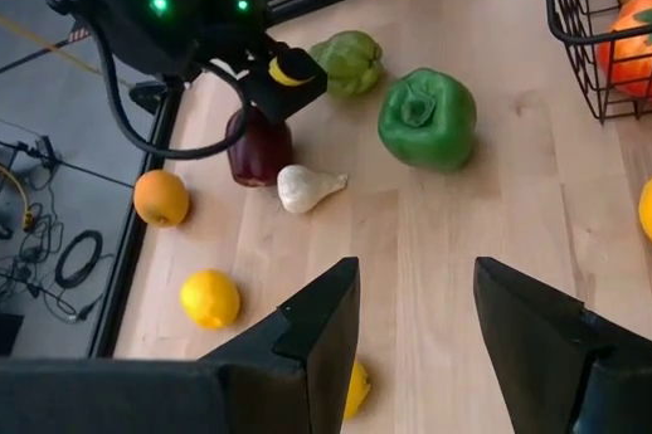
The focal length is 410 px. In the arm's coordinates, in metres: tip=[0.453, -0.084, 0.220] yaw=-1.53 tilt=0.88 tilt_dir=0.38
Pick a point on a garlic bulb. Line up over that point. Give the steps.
Garlic bulb: pixel (305, 185)
Going straight down, the gripper lands at: (513, 365)
Offset right in the image ≈ -0.165 m
Offset up in the image ≈ 0.167 m
Image right, in the arm's axes = (cos(yaw), sin(yaw)) = (cos(-1.53), sin(-1.53)) = (0.041, -0.999)
Image up, in the arm's axes = (-sin(yaw), cos(yaw)) = (0.999, 0.041)
Move = offset right × image right + offset up × image up = -0.165 × (0.041, -0.999) + 0.167 × (0.999, 0.041) = (0.160, 0.172) m
New position = tip + move = (0.453, -0.084) + (0.160, 0.172) = (0.613, 0.088) m
Distance to move = √(0.160² + 0.172²) = 0.235 m
Lined up to begin with (within 0.02 m)? 0.235 ≥ 0.02, so no
